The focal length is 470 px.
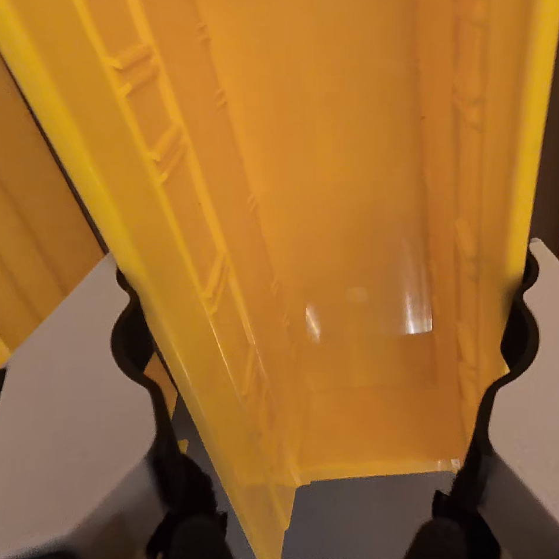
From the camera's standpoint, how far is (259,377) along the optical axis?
0.202 metres

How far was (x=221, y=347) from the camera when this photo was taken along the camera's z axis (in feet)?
0.546

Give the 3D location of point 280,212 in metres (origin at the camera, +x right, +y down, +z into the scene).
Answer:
(0.002, -0.031, 0.221)

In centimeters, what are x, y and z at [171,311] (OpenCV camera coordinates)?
(-2.9, 0.9, 13.6)

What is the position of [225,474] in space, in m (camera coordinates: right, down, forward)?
(-0.018, 0.069, 0.171)

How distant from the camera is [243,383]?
0.605 feet

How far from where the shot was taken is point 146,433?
76 millimetres

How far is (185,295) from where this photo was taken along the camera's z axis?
0.144 meters

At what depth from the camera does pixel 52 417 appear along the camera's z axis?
0.265 ft

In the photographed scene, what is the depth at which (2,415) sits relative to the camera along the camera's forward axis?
0.082 metres

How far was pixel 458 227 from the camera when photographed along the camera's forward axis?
5.84 inches

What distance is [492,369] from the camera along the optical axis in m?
0.137
